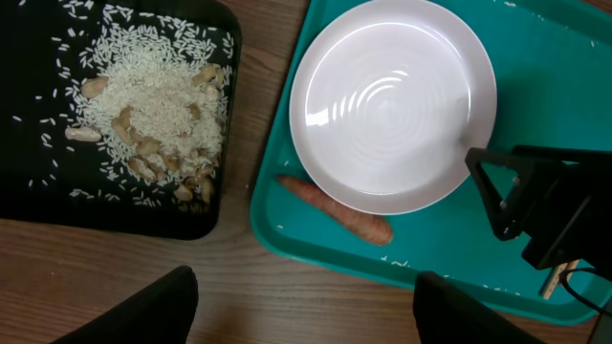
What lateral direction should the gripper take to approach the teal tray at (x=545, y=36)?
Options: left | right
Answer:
right
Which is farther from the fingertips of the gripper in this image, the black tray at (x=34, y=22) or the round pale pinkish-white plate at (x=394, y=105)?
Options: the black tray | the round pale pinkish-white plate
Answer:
the black tray
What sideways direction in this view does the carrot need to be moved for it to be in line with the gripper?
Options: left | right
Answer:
left
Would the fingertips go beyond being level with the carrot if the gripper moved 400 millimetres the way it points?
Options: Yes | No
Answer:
Yes
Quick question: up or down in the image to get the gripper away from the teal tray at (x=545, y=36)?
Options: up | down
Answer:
down
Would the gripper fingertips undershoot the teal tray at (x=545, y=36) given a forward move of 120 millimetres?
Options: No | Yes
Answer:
Yes
